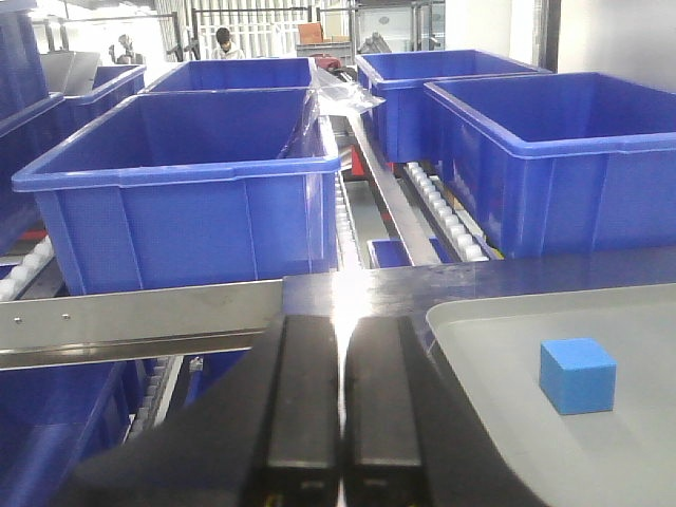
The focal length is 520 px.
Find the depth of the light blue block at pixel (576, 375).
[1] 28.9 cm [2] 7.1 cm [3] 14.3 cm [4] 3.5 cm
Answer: 1
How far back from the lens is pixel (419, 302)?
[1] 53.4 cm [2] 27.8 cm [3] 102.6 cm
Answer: 1
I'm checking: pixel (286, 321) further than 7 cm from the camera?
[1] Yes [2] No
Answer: 1
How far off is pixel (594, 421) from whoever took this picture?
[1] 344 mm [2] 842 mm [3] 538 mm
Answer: 1
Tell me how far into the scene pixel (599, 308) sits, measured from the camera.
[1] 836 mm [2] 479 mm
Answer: 2
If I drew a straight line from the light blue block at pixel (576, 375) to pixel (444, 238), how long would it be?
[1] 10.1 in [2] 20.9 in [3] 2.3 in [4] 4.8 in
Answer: 2
